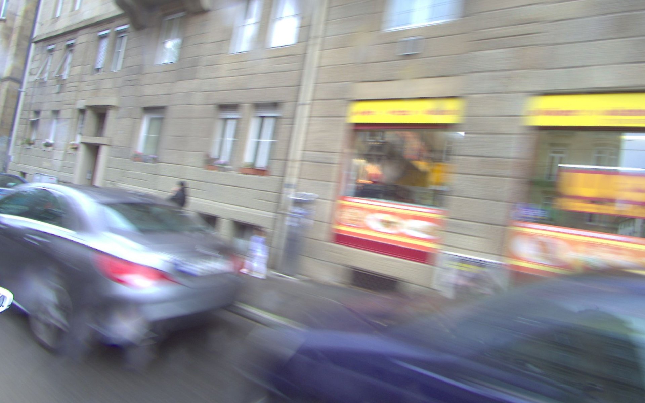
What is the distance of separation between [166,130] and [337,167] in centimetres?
653

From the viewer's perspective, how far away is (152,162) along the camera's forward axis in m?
10.6

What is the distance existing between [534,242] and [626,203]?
1.27 meters

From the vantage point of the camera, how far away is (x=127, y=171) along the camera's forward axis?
11.4m

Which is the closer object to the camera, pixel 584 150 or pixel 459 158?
pixel 459 158

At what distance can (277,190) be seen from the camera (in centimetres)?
791

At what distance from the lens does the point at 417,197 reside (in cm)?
1097

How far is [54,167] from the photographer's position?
1438cm

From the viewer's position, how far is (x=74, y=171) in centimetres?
1342

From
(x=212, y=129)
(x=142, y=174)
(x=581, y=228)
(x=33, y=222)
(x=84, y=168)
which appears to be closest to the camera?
(x=33, y=222)

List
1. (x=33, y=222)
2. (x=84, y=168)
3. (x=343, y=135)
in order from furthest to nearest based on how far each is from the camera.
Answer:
(x=84, y=168)
(x=343, y=135)
(x=33, y=222)

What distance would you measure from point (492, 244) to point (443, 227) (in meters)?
0.82

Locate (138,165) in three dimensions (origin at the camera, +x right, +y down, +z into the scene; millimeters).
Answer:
(-6215, -1463, 11127)

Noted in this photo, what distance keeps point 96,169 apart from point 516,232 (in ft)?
47.8

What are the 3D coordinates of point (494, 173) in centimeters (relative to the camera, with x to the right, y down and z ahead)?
(282, -60, 550)

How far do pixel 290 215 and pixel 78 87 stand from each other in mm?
13142

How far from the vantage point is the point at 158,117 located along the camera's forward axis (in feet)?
36.9

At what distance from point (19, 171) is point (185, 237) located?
19150 millimetres

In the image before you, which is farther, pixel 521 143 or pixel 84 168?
pixel 84 168

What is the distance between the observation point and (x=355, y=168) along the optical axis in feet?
27.5

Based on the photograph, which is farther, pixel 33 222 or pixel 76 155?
pixel 76 155

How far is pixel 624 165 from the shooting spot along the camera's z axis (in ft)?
28.4

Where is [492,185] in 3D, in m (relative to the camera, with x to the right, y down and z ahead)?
(2.80, -0.39, 5.51)
